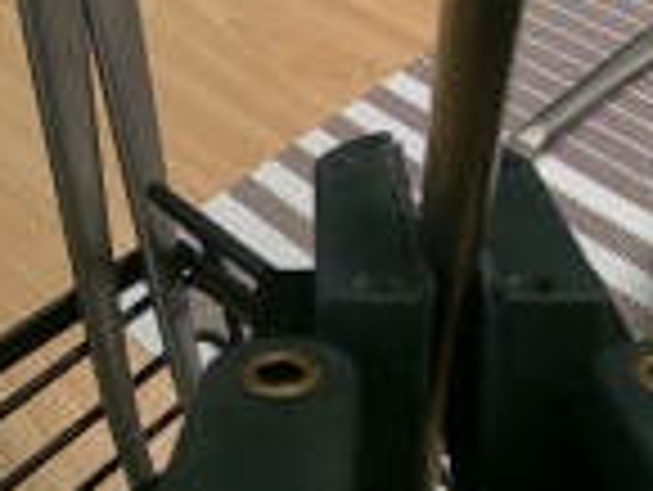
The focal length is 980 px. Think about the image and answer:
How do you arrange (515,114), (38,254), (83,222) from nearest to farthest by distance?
(83,222)
(38,254)
(515,114)

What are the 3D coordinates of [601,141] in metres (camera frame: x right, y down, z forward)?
(0.099, -0.038, 0.350)

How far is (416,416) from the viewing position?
8.0 centimetres

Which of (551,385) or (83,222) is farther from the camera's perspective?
(83,222)

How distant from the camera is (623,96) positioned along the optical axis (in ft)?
1.200

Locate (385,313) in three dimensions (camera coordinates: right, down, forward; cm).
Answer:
(0.5, 0.5, 7.8)

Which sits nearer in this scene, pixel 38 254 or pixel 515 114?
pixel 38 254

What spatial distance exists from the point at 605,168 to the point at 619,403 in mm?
285

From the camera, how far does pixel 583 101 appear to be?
14.02 inches

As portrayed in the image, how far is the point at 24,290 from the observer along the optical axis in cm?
32.2

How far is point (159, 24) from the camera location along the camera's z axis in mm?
416

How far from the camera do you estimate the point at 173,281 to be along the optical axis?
165mm

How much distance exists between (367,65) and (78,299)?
0.252 metres

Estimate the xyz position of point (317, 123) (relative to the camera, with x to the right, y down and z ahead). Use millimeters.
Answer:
(-3, -46, 366)

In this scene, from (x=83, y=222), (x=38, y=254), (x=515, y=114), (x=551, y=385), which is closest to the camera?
(x=551, y=385)

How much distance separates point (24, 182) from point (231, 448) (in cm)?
31.0

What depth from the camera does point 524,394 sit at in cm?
7.8

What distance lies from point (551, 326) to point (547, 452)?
0.010 metres

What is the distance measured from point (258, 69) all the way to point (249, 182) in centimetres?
6.5

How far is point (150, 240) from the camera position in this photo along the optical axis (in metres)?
0.158

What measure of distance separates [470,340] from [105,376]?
9.3 cm

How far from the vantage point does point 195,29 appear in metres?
0.412
